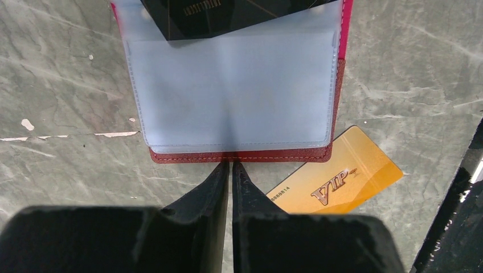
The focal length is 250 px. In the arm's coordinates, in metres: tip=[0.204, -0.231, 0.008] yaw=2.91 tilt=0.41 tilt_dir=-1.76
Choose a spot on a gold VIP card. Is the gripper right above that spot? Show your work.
Gold VIP card: pixel (342, 178)
Going straight down, the gripper lands at: (231, 164)
Offset right in the picture ≈ 0.070 m
Offset up in the picture ≈ -0.010 m
Picture right, in the arm's axes = (cos(yaw), sin(yaw)) = (cos(2.91), sin(2.91)) = (-0.973, 0.230)
Picture up, in the arm's axes = (-sin(yaw), cos(yaw)) = (-0.230, -0.973)
Move = offset right × picture right + offset up × picture up = 0.070 × (-0.973, 0.230) + (-0.010) × (-0.230, -0.973) = (-0.066, 0.026) m
Goal = tip + move = (0.204, -0.231) + (-0.066, 0.026) = (0.138, -0.205) m
Distance to move = √((-0.066)² + 0.026²) = 0.071 m
Lined up (within 0.02 m)? 0.071 ≥ 0.02, so no
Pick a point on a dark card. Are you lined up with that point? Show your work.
Dark card: pixel (227, 14)
Going straight down, the gripper lands at: (231, 164)
Offset right in the picture ≈ 0.001 m
Offset up in the picture ≈ 0.083 m
Picture right, in the arm's axes = (cos(yaw), sin(yaw)) = (cos(2.91), sin(2.91)) = (-0.973, 0.230)
Picture up, in the arm's axes = (-sin(yaw), cos(yaw)) = (-0.230, -0.973)
Move = offset right × picture right + offset up × picture up = 0.001 × (-0.973, 0.230) + 0.083 × (-0.230, -0.973) = (-0.020, -0.081) m
Goal = tip + move = (0.204, -0.231) + (-0.020, -0.081) = (0.184, -0.312) m
Distance to move = √((-0.020)² + (-0.081)²) = 0.083 m
Lined up (within 0.02 m)? 0.083 ≥ 0.02, so no
